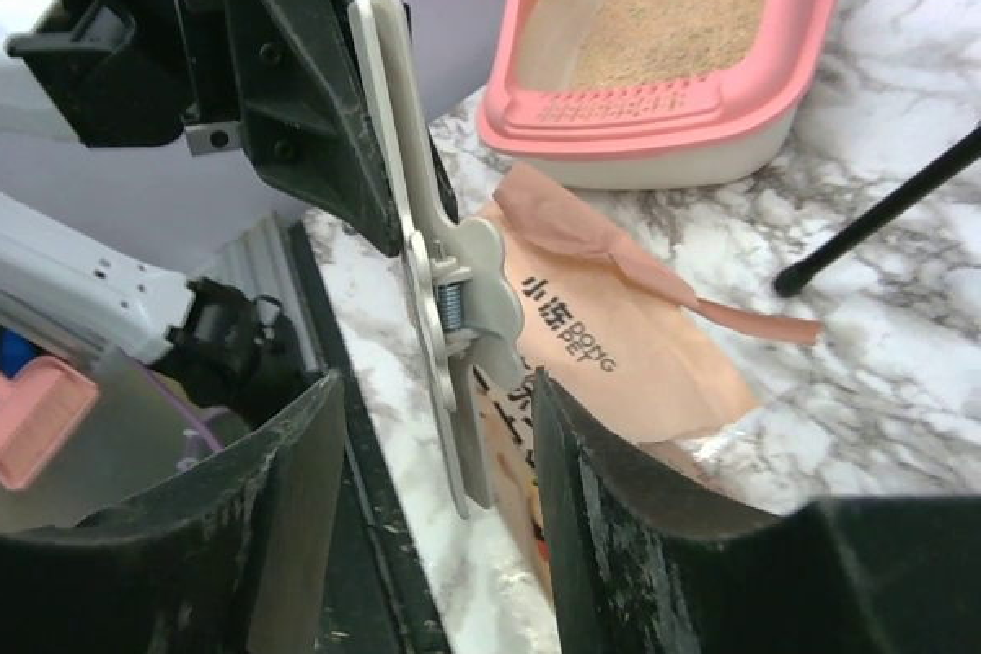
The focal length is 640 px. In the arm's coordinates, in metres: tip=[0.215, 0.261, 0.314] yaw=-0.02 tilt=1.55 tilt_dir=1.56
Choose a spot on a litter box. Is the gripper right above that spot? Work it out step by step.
Litter box: pixel (672, 124)
Going straight down, the gripper lands at: (678, 642)
Offset right in the image ~ 0.081 m
Offset up in the image ~ 0.316 m
Image right, in the arm's axes = (cos(yaw), sin(yaw)) = (cos(-0.02), sin(-0.02)) = (1.000, -0.020)
Image up, in the arm's axes = (-sin(yaw), cos(yaw)) = (0.020, 1.000)
Move = offset right * image right + offset up * image up = 0.081 * (1.000, -0.020) + 0.316 * (0.020, 1.000) = (0.087, 0.314) m
New position = tip + move = (0.215, 0.261) + (0.087, 0.314) = (0.302, 0.575) m
Length of the move = sqrt(0.087**2 + 0.314**2) = 0.326 m
Lined up (within 0.02 m)? 0.326 >= 0.02, so no
